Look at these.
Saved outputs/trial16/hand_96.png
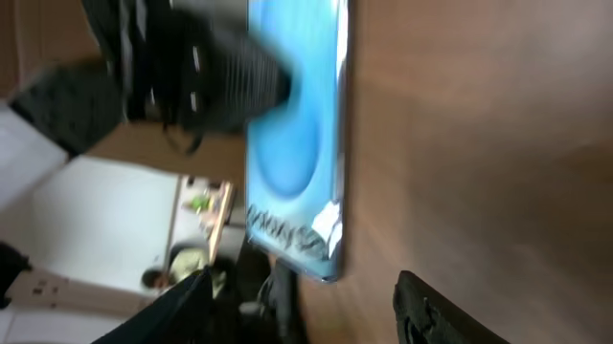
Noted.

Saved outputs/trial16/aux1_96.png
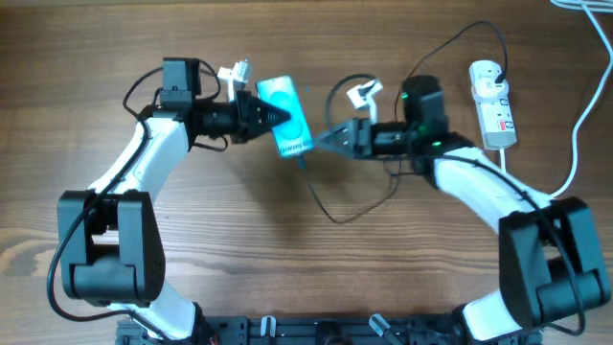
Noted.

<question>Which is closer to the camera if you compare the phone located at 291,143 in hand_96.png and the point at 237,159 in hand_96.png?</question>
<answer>Closer: the phone located at 291,143 in hand_96.png</answer>
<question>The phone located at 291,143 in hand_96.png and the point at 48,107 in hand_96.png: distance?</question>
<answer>Roughly 8.4 in in a straight line.</answer>
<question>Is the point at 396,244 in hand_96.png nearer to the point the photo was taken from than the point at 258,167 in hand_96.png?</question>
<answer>No</answer>
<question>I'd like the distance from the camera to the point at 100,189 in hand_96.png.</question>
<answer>Around 80.4 in.</answer>
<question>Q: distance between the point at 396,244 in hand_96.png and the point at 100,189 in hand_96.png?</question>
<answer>They're about 88.8 in apart.</answer>
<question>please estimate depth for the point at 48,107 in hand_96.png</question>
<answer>Its depth is about 9.0 in.</answer>
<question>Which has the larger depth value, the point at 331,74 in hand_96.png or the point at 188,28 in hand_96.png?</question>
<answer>The point at 188,28 in hand_96.png is further away.</answer>
